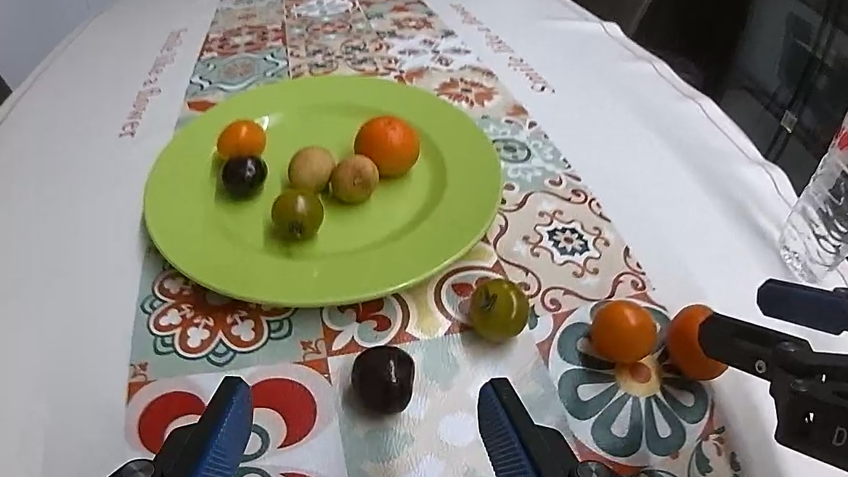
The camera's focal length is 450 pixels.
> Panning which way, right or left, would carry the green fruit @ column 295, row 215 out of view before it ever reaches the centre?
right
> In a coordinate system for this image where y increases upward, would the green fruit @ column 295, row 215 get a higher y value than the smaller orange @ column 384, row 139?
no
